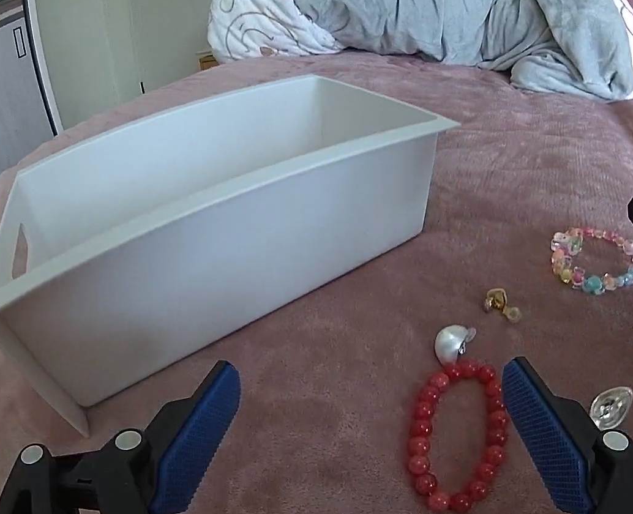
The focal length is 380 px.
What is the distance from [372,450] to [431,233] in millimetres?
172

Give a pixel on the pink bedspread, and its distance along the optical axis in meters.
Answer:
[548, 159], 0.343 meters

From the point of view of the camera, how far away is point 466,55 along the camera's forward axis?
0.74 m

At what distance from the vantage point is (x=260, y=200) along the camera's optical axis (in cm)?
17.8

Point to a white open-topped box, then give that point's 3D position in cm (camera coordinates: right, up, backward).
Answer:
[215, 234], at (-4.8, 1.1, -17.4)

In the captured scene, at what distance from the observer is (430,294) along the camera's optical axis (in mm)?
224

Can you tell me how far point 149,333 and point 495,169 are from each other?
13.10 inches

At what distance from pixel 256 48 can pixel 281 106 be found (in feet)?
2.15

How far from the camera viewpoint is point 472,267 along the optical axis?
237 mm

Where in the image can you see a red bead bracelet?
(456,434)

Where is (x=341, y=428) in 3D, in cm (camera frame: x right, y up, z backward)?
(1.0, -8.0, -16.4)

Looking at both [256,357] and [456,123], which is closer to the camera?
[256,357]

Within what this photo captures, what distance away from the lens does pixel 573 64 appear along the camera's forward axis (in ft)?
1.70

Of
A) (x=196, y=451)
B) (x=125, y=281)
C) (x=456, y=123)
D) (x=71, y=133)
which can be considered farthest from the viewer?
(x=71, y=133)

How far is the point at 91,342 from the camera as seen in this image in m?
0.16

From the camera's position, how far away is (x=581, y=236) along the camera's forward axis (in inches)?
9.31

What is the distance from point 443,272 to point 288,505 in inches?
6.73

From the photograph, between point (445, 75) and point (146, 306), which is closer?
point (146, 306)

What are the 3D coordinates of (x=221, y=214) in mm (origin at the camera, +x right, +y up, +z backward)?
(-44, 20, -170)

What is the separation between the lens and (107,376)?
180 mm
